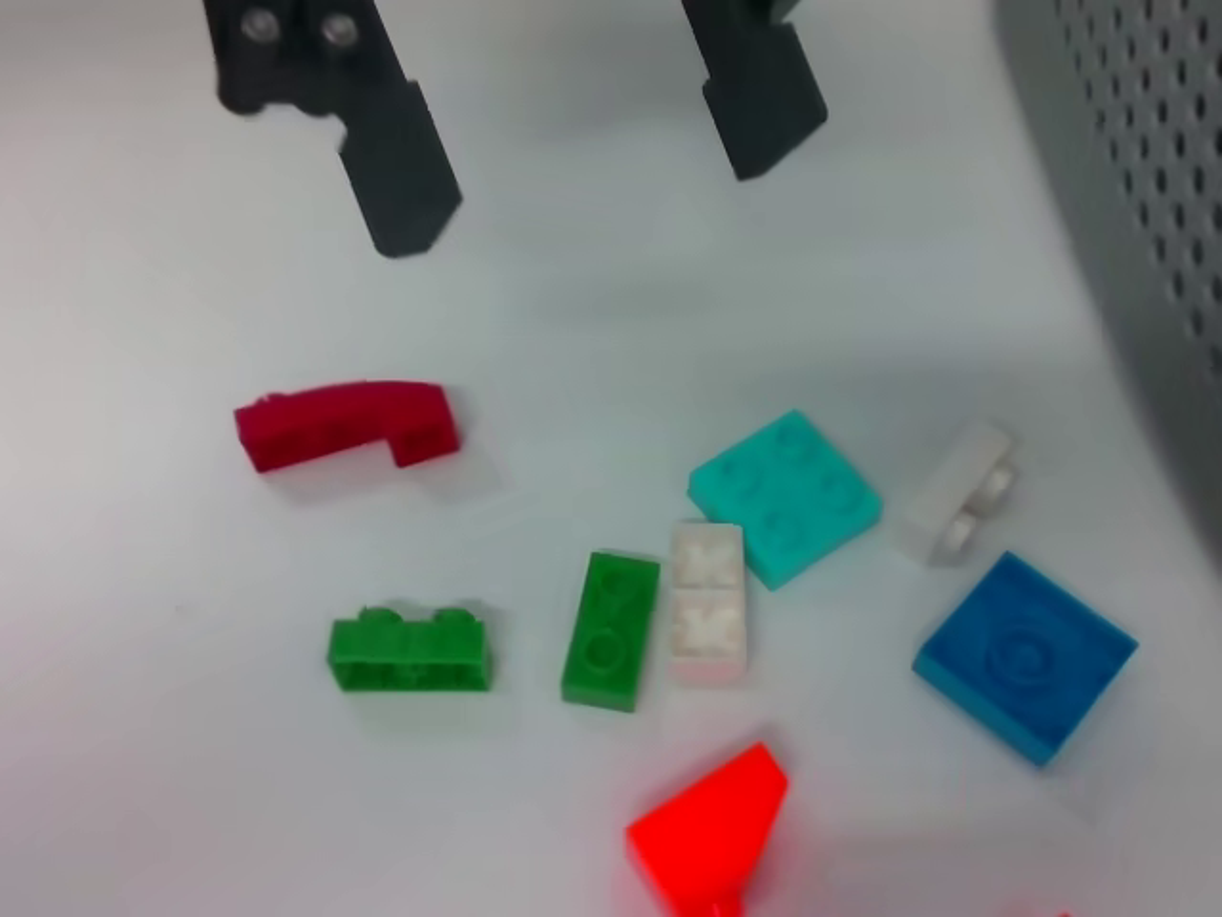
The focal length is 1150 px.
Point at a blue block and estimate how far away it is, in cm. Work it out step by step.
Location: (1024, 658)
Opposite edges: (976, 716), (1071, 594)
Size in pixels = sqrt((1071 - 976)^2 + (716 - 594)^2) = 155 px
Physical size ≈ 3.2 cm
Distance from the camera = focal length * physical size / size in pixels = 1150 * 3.2 / 155 = 23.7 cm
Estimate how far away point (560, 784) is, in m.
0.232
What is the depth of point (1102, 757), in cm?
23.3
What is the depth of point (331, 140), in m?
0.333
